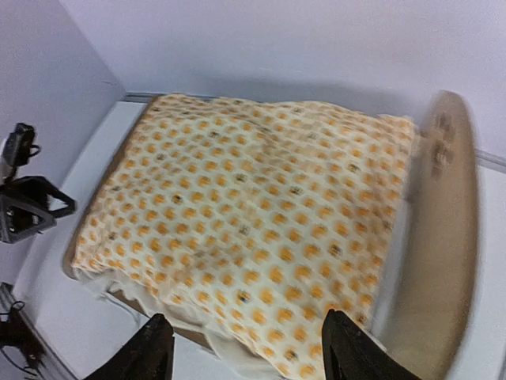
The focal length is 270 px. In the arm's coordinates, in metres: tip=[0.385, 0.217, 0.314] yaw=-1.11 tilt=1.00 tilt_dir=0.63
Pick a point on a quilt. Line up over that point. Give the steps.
Quilt: pixel (253, 222)
Going straight down, the gripper lands at: (291, 329)
Offset right in the image ≈ -0.036 m
Offset up in the image ≈ 0.115 m
Image right, in the arm's axes = (cos(yaw), sin(yaw)) = (cos(-1.11), sin(-1.11)) = (0.445, -0.896)
Image up, in the arm's axes = (-sin(yaw), cos(yaw)) = (0.896, 0.445)
Move = offset right × image right + offset up × image up = -0.036 × (0.445, -0.896) + 0.115 × (0.896, 0.445) = (0.087, 0.083) m
Target = tip + move = (0.385, 0.217) + (0.087, 0.083) = (0.472, 0.300) m
Length of the move = √(0.087² + 0.083²) = 0.120 m
Lined up to begin with (within 0.02 m)? 0.120 ≥ 0.02, so no
